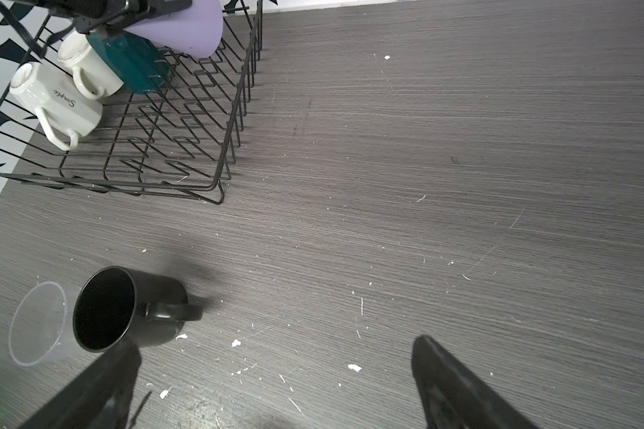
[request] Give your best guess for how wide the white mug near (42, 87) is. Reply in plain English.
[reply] 77mm
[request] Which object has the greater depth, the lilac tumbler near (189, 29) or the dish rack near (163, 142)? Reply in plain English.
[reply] The dish rack is the farther one.
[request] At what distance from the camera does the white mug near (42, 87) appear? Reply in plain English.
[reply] 434mm.
